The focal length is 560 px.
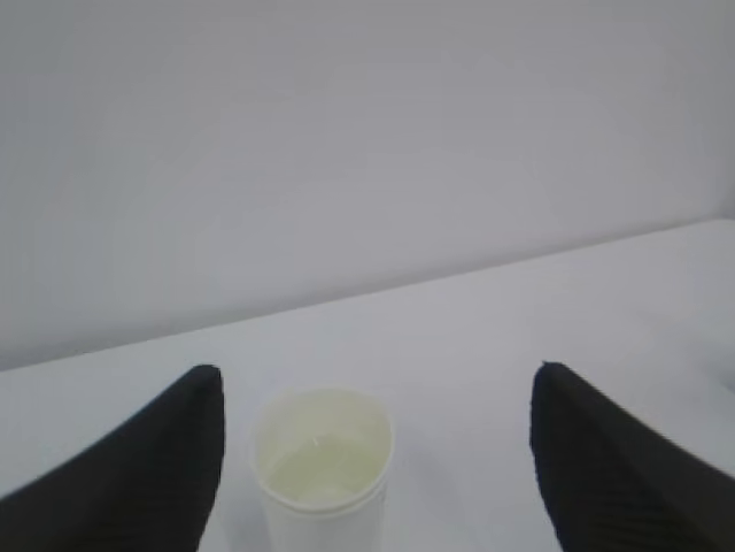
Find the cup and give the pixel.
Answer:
[320,460]

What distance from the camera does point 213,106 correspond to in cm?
44.9

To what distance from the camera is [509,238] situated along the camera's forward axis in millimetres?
635

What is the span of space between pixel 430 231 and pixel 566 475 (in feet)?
1.654

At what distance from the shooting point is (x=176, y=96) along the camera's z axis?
0.436 meters

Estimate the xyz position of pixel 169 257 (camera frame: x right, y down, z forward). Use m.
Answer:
(-0.178, 0.000, 0.508)

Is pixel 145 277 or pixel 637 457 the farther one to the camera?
pixel 145 277

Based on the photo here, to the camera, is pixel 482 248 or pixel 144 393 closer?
pixel 144 393

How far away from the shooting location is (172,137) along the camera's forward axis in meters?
0.451

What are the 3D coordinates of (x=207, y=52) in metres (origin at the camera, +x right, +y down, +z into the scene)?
(-0.120, -0.154, 0.427)

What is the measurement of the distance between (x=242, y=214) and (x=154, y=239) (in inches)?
3.09

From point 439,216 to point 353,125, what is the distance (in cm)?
14.4

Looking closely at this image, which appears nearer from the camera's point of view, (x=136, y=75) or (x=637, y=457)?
(x=637, y=457)

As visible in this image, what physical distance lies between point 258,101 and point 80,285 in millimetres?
224

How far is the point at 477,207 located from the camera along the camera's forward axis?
0.597 metres

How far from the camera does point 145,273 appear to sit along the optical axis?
0.510 metres

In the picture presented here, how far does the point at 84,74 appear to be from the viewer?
1.338ft

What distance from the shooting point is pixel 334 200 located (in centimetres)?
53.3
